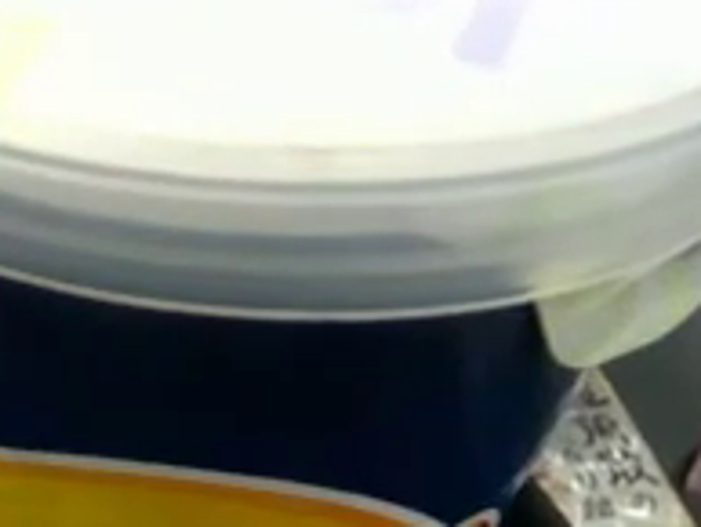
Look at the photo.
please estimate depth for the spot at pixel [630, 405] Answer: Somewhere near 980 mm.
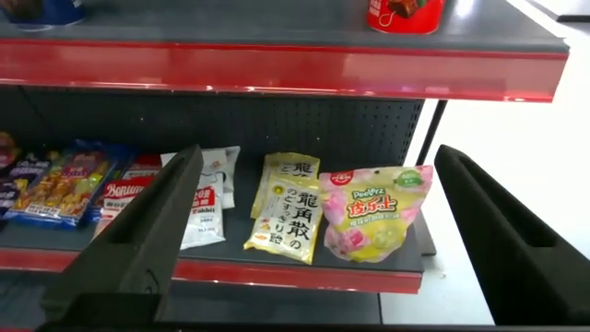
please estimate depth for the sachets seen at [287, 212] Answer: Somewhere near 622 mm.
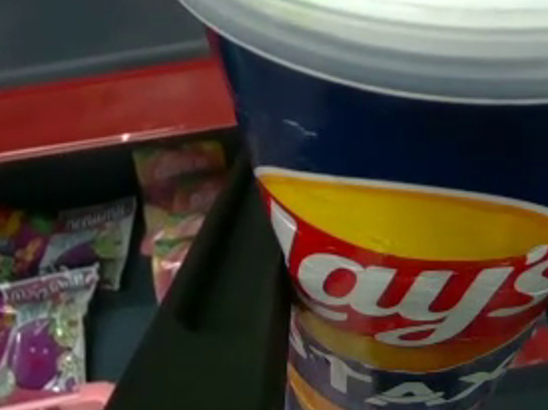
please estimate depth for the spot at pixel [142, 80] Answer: Somewhere near 355 mm.
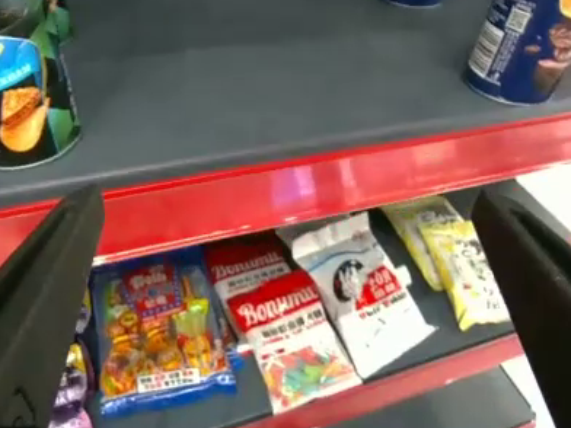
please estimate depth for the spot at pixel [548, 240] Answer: Somewhere near 108 mm.
